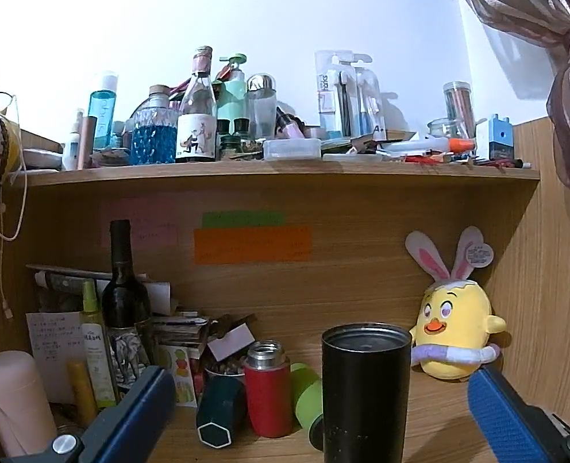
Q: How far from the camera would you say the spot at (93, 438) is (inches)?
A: The camera is 2.6 inches from the spot at (93, 438).
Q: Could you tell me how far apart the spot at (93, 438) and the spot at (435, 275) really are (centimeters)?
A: Looks like 66.0 centimeters.
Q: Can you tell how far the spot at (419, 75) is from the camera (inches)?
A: Looks like 26.2 inches.
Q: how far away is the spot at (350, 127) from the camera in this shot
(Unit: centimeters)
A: It's about 59.5 centimeters away.
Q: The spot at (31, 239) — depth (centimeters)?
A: That's 46.0 centimeters.
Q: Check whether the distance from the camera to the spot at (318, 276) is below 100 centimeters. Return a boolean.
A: True
